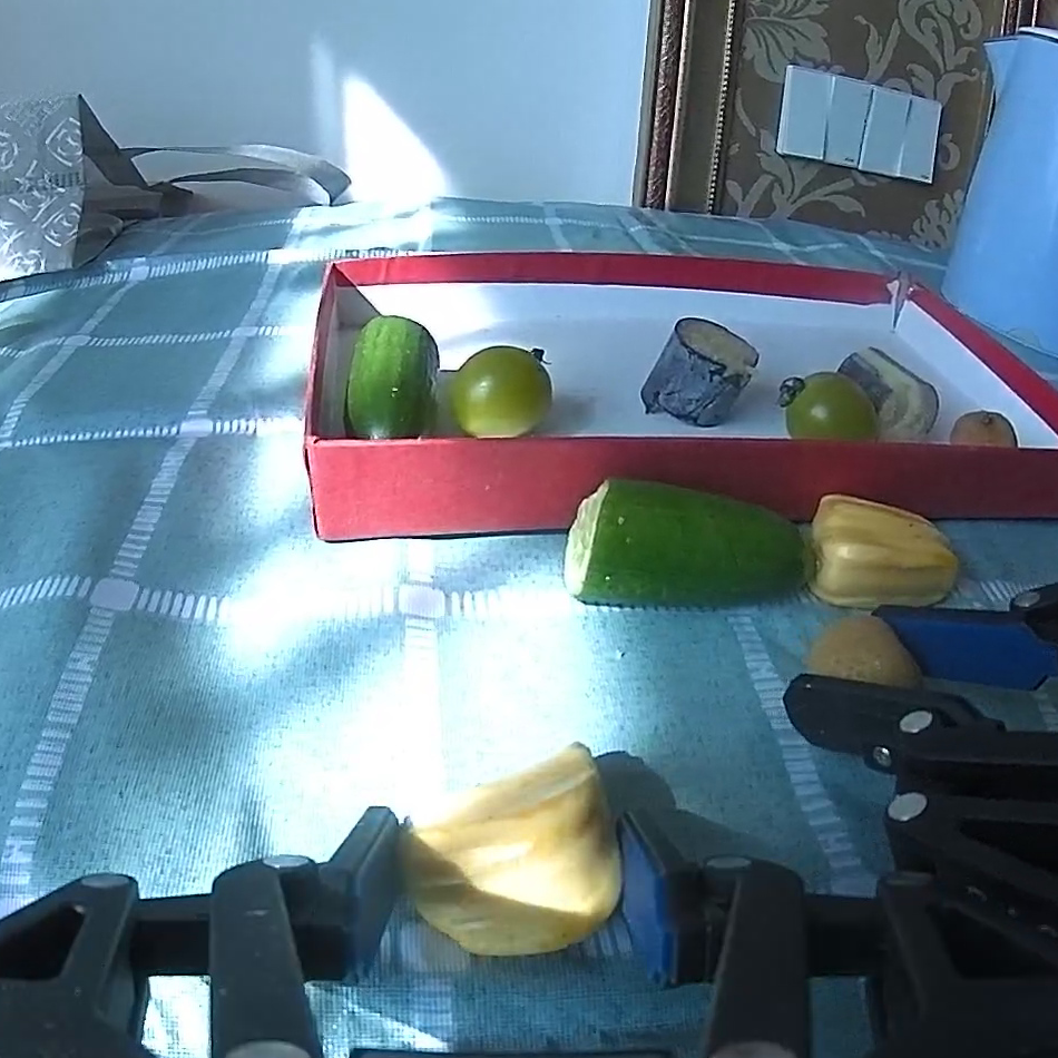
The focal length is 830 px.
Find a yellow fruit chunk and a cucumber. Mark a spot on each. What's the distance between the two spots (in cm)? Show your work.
Yellow fruit chunk: at (510, 869), depth ≈ 13.3 cm
Cucumber: at (646, 541), depth ≈ 21.3 cm
Gap in the image plane ≈ 7.1 cm
Depth gap = 21.3 - 13.3 = 8.0 cm
Straight-line distance = sqrt(gap in the image plane^2 + depth gap^2) = sqrt(7.1^2 + 8.0^2) = 10.7 cm
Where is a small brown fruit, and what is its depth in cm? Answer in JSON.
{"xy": [856, 647], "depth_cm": 19.4}
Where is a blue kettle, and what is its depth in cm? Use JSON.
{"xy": [1054, 245], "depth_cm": 42.9}
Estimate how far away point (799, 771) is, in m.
0.190
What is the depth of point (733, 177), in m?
0.664
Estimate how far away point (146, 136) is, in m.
0.646
